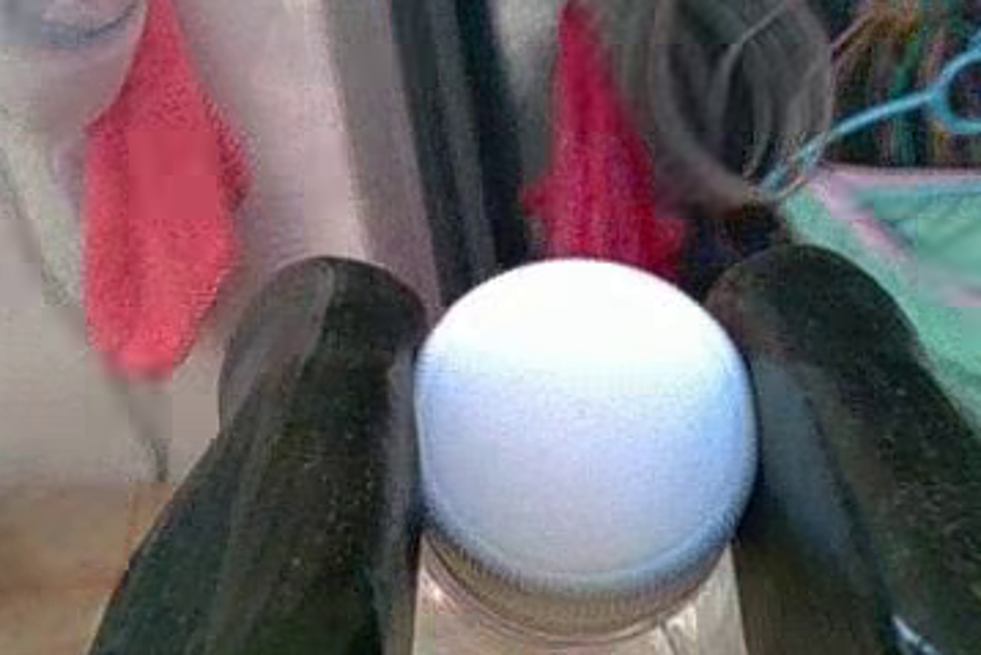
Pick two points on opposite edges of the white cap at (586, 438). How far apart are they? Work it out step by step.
Physical size ≈ 2.9 cm
Edges: (586, 261), (586, 626)
Apparent size = 626 - 261 = 365 px
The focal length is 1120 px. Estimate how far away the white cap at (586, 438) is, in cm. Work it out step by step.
Depth = focal length · physical size / apparent size = 1120 · 2.9 / 365 = 8.9 cm
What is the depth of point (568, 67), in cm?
68.2
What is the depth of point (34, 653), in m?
0.526
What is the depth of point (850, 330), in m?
0.080
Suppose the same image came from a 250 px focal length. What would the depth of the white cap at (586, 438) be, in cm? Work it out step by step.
Depth = focal length · physical size / apparent size = 250 · 2.9 / 365 = 2.0 cm
